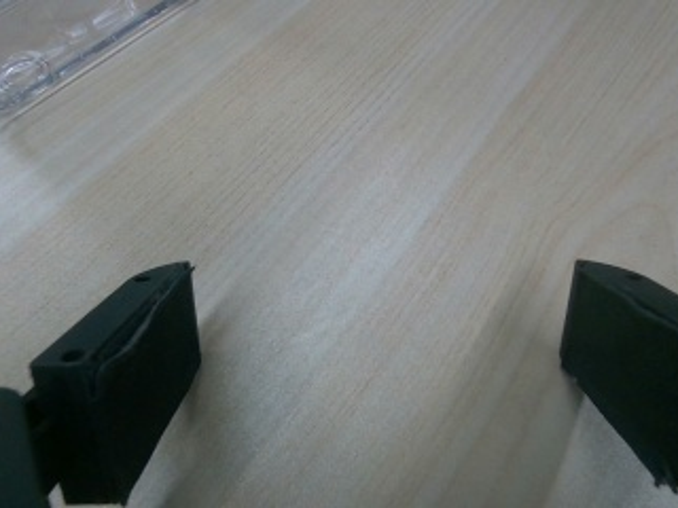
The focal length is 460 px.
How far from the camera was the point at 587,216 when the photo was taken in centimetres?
12.5

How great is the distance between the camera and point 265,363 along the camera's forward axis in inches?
4.15

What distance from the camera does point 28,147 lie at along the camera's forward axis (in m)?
0.136

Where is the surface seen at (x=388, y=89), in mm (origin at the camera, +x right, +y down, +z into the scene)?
(16, -53, 149)

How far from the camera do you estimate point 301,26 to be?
16.4cm

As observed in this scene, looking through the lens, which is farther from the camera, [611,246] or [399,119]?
[399,119]

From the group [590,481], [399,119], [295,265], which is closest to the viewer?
[590,481]

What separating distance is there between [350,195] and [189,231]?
0.044 m

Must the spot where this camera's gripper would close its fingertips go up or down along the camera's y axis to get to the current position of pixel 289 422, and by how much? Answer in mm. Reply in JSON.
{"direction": "down", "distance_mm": 29}

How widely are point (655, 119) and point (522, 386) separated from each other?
101mm

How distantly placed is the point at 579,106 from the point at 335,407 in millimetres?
121

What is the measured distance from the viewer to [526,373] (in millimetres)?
104

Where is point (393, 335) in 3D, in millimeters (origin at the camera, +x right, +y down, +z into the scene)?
(13, 19, 108)

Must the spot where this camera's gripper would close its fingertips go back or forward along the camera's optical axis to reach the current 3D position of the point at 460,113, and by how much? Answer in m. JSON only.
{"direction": "forward", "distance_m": 0.030}

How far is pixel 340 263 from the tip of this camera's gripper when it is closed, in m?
0.013

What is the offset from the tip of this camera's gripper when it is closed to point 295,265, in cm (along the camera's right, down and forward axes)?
(-2.2, -0.5, 0.4)

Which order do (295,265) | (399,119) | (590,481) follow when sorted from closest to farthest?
(590,481) < (295,265) < (399,119)

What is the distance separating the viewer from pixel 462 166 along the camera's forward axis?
133 millimetres

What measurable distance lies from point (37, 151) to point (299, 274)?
0.290ft

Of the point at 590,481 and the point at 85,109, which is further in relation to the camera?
the point at 85,109

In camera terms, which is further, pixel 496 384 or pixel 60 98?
pixel 60 98

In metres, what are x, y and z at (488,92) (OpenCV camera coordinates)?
(0.049, -0.053, 0.148)

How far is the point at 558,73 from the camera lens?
0.153 metres

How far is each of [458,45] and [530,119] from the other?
40 millimetres

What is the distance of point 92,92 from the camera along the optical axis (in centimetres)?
14.7

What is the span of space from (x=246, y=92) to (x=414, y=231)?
7.2 centimetres

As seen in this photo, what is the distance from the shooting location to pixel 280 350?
10.7cm
